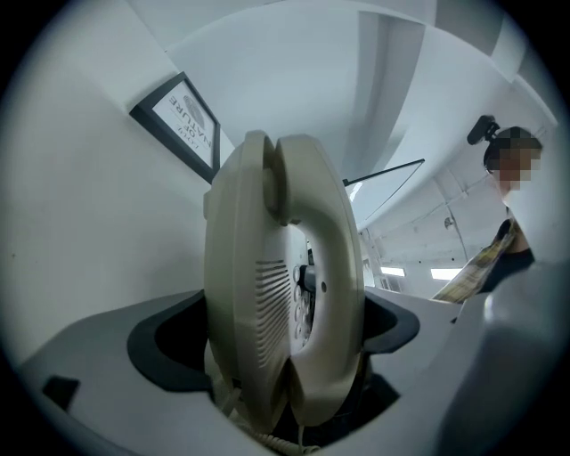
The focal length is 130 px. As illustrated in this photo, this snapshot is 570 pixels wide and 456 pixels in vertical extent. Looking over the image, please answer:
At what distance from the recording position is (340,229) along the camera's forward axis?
0.067 meters

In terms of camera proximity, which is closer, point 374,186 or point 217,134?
point 217,134

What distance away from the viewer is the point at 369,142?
69.4cm

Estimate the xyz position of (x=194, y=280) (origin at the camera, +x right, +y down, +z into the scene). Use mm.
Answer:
(-89, 55, 112)

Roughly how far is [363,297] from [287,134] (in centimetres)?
71.2

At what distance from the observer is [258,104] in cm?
41.3

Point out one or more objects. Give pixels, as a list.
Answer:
- telephone (268, 294)

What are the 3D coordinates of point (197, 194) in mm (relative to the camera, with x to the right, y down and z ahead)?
(-115, -40, 156)

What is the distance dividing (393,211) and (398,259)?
4.204 ft

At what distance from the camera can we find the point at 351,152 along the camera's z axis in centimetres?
80.2

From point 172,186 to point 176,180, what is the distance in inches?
0.50

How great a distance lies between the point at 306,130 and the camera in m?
0.585

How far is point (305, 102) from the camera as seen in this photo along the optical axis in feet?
1.463

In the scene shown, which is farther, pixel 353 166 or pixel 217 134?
pixel 353 166

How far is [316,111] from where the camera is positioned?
1.622ft

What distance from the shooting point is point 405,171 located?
622mm

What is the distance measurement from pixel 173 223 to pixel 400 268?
3.865 metres

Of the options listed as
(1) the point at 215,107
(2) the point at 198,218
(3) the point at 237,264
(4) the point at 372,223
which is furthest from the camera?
(4) the point at 372,223
